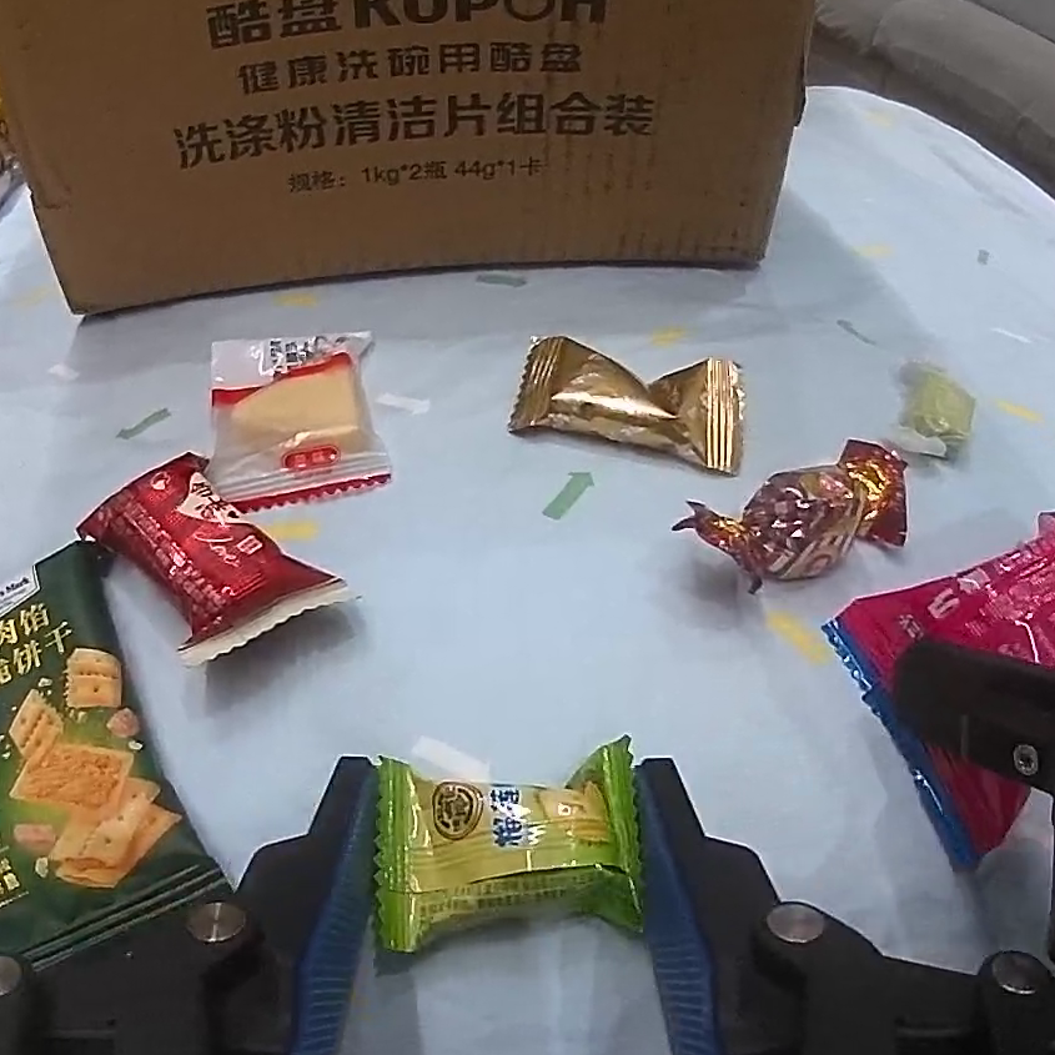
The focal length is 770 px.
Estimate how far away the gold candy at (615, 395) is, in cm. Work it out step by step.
True size ~ 5.6 cm
Endpoints: (520, 375), (744, 422)
Size in pixels = sqrt((744 - 520)**2 + (422 - 375)**2) = 229 px
Depth = focal length * true size / size in pixels = 770 * 5.6 / 229 = 18.8 cm
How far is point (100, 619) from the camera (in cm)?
14.0
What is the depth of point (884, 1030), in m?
0.059
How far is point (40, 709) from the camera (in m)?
0.125
